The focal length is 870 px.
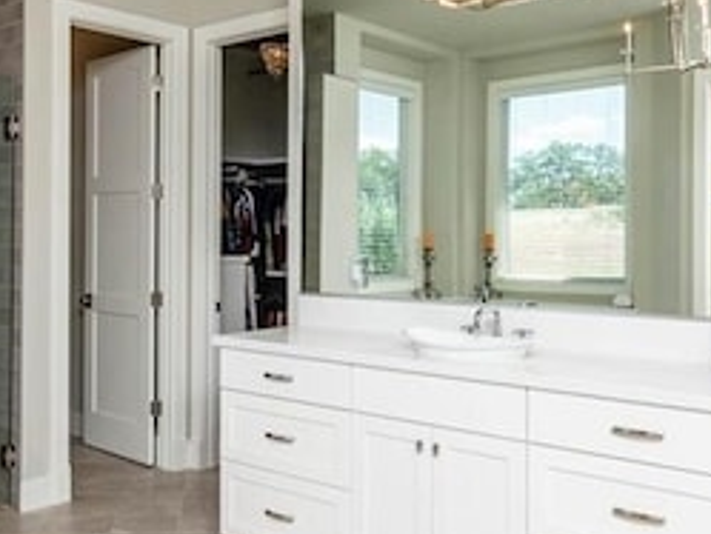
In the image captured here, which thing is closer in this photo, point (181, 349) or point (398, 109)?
point (398, 109)

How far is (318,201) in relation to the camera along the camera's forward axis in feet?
12.1

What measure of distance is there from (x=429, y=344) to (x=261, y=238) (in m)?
2.70

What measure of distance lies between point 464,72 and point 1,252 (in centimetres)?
223

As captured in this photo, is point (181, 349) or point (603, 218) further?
point (181, 349)

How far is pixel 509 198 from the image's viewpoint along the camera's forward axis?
312 centimetres

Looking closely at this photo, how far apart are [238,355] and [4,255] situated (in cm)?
138

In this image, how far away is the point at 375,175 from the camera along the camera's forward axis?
345 centimetres

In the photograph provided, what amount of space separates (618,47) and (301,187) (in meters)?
1.43

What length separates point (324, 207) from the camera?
367 cm

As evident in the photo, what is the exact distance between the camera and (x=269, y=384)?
3171 millimetres

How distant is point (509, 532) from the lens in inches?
103

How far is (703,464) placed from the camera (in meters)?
2.29

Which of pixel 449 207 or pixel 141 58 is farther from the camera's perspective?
pixel 141 58

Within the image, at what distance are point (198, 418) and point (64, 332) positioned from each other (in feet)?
3.06

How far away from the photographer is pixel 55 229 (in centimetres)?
393

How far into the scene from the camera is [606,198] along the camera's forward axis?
292 cm

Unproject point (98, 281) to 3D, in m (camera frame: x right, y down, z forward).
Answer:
(-1.47, 0.08, 4.80)

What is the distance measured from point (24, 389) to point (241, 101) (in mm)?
3015

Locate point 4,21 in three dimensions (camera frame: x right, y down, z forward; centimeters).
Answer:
(-165, -115, 388)

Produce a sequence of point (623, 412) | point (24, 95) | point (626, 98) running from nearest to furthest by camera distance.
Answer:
point (623, 412)
point (626, 98)
point (24, 95)

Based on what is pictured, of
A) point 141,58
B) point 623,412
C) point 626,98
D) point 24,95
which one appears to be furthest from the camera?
point 141,58

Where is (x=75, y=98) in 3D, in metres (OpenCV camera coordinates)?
(-1.70, -1.02, 5.06)
